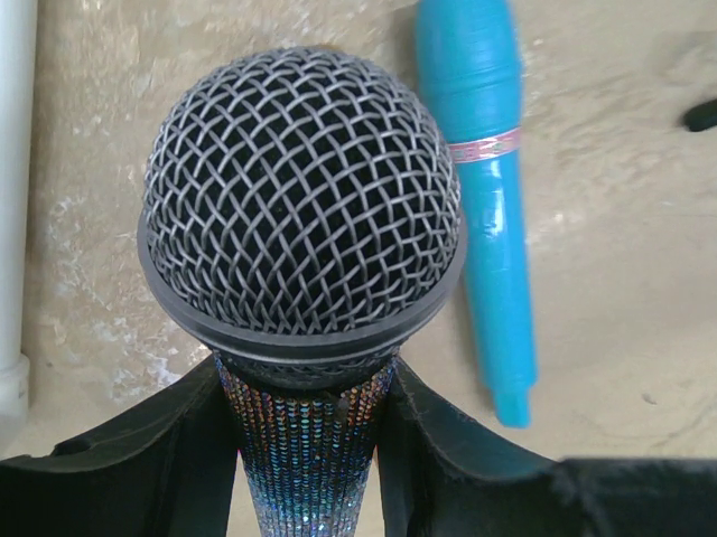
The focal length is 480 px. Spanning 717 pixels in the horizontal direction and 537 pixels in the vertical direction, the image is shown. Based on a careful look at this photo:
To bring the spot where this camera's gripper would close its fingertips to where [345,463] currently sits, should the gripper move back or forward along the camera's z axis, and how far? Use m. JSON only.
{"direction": "back", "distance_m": 0.035}

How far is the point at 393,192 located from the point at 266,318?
0.027m

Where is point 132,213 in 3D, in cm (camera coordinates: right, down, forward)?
(-11.2, -2.7, 23.3)

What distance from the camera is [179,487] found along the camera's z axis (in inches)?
2.87

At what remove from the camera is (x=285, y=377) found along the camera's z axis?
0.083 metres

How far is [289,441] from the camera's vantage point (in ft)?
0.335

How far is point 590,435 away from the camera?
0.321 metres

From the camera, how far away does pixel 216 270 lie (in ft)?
0.232

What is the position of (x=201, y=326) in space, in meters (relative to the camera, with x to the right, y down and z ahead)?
(-0.024, 0.009, 0.073)

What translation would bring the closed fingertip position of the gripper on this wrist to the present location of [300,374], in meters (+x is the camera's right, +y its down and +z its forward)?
(0.005, -0.008, -0.067)

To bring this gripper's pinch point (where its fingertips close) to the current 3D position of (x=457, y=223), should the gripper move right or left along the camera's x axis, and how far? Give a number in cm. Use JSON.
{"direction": "right", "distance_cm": 3.2}

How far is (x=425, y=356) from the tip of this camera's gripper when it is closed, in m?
0.148

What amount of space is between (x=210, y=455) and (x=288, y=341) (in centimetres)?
3.6

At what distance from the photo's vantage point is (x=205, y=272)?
0.071 metres

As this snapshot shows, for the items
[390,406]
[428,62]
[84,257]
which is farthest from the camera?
[84,257]

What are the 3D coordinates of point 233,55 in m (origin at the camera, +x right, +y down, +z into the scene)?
(-0.058, -0.098, 0.219)

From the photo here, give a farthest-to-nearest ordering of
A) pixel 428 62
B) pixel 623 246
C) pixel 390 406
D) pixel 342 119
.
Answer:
pixel 623 246, pixel 428 62, pixel 390 406, pixel 342 119

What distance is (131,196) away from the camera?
23.0cm

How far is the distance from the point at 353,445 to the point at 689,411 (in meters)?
0.317

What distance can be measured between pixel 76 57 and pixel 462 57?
16.8cm

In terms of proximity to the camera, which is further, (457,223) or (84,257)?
(84,257)

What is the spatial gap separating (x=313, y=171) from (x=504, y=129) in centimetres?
16.3

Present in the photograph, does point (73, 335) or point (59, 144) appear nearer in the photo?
point (59, 144)

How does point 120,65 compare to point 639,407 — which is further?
point 639,407

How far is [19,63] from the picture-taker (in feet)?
0.615

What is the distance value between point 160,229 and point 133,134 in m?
0.176

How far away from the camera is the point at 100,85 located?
21.3cm
